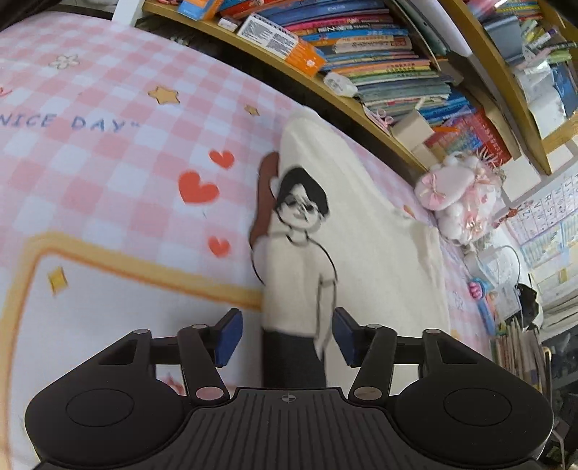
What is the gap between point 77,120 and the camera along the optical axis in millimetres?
150

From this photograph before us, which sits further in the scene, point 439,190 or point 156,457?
point 439,190

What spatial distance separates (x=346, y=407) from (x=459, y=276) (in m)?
0.517

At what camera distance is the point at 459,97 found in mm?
428

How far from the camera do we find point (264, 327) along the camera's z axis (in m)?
0.167

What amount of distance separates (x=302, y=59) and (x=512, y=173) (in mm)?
625

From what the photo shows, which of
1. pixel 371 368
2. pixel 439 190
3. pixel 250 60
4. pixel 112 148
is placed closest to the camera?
pixel 371 368

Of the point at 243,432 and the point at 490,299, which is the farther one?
the point at 490,299

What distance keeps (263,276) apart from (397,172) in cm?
46.5

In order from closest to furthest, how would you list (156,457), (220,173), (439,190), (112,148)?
(156,457) → (112,148) → (220,173) → (439,190)

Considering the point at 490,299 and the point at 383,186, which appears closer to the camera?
the point at 383,186

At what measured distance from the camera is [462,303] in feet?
1.355

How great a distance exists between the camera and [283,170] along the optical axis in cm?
22.0

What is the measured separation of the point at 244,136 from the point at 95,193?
6.46 inches

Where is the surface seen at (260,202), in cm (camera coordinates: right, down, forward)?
(-2.5, -3.9, 22.6)

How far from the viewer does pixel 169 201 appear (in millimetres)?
174

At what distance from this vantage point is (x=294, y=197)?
20.8 cm

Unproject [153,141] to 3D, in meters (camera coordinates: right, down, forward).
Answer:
(-0.111, -0.087, 0.188)

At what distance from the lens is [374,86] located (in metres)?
0.425

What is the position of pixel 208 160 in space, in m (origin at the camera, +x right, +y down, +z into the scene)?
(-0.069, -0.075, 0.214)

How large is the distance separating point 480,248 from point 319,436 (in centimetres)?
66.8

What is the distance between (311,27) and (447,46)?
22.6cm

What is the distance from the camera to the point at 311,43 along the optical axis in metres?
0.365
